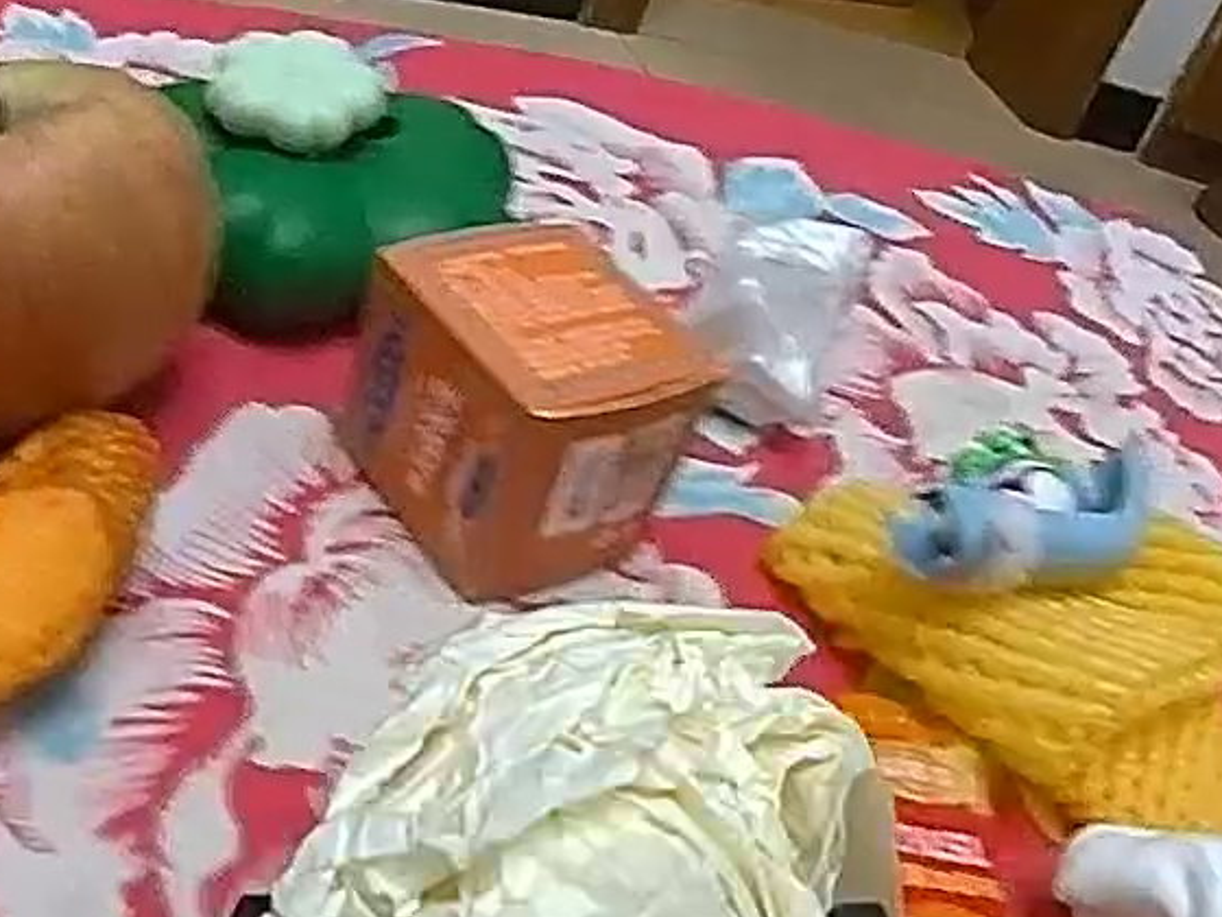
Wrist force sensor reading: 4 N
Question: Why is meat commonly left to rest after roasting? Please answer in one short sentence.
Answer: Resting allows the meat to retain more of its juices when it is carved.

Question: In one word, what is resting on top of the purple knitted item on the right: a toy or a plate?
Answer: Yellow

Question: Estimate the distance from the camera to the green flower-shaped container near [339, 195]. I need it in metres. No need to be exact.
Answer: 0.27 m

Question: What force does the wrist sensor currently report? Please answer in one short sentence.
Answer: The wrist sensor reports a force of 4 N.

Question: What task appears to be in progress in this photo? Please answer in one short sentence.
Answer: The gripper appears to be holding or moving a pale, crumpled object above a cloth covered with assorted items.

Question: For a two-finger grasp, how wide is the orange box near [524, 413]? I need it in metres. No need to be exact.
Answer: 0.07 m

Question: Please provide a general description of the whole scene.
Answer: A red cloth with a white and light blue floral pattern holds a variety of objects, including a cube-shaped carton, a dark green rounded item with a pale green scalloped piece on top, and a yellow knitted item bearing a small blue figure. A pale, crumpled object is in the foreground, and a clear plastic item lies behind the carton. A tan floor and brown furniture are visible in the background.

